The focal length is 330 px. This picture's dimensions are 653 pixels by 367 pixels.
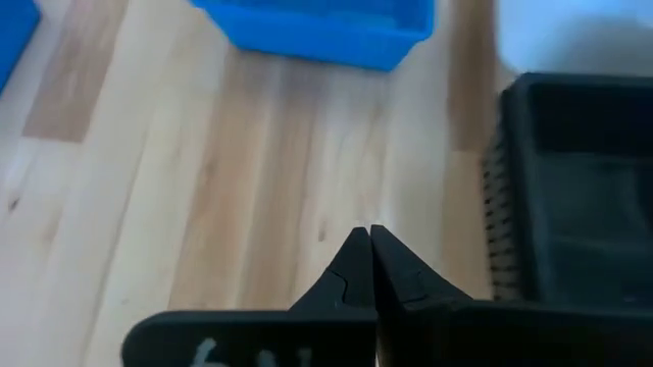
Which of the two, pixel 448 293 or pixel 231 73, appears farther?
pixel 231 73

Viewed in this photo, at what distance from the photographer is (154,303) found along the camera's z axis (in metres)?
0.21

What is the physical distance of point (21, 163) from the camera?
23.5 centimetres

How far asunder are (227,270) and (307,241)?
57 mm

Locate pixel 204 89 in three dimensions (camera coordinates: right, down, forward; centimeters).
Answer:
(-9.7, -7.4, 25.1)

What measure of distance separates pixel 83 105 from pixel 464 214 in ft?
0.96

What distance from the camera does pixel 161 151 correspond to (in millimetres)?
239

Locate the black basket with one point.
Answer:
[582,184]

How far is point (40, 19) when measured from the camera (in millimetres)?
263

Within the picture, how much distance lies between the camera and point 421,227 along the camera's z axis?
0.747ft

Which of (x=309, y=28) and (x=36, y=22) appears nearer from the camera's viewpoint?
(x=309, y=28)

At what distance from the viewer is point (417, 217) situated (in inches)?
9.03

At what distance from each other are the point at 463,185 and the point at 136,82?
0.26 meters

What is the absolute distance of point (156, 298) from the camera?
215 millimetres

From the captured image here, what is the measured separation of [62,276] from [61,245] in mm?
21

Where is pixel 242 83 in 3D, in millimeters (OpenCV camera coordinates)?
(-68, -79, 253)

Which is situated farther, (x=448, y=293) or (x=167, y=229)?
(x=167, y=229)

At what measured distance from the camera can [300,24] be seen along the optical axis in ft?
0.69
